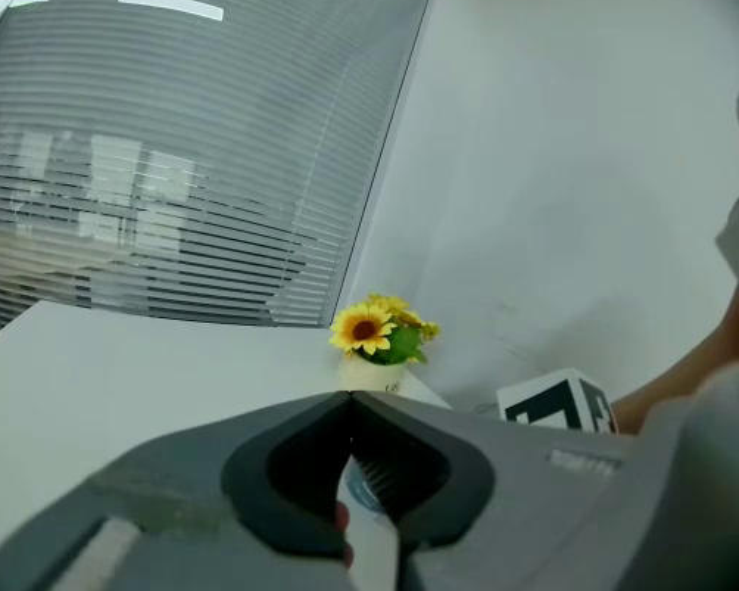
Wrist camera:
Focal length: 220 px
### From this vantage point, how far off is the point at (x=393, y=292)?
0.695 m

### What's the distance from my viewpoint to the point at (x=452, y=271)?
0.671 m

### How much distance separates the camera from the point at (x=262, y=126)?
0.347 m

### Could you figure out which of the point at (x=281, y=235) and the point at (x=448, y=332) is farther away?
The point at (x=448, y=332)

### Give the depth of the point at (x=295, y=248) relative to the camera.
0.496 m

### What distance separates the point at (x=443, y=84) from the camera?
0.520 m

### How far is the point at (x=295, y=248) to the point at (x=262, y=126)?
0.283 m

